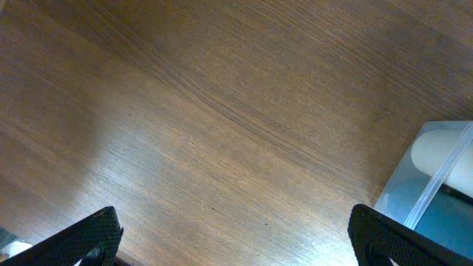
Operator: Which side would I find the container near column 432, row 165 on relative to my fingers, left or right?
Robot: Hmm, right.
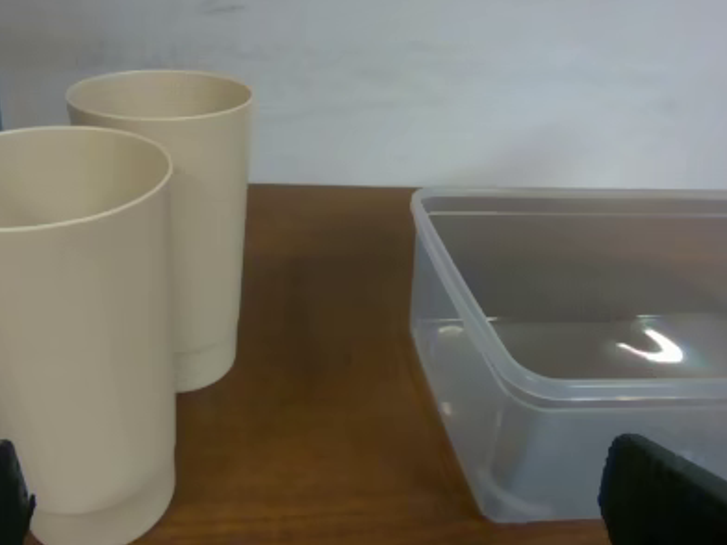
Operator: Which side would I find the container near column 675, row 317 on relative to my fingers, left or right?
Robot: Hmm, right.
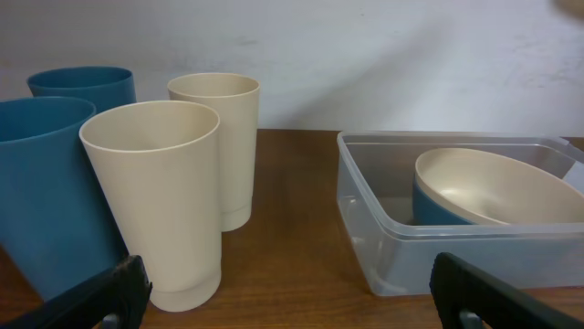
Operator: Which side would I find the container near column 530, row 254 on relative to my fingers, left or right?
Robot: Hmm, right.
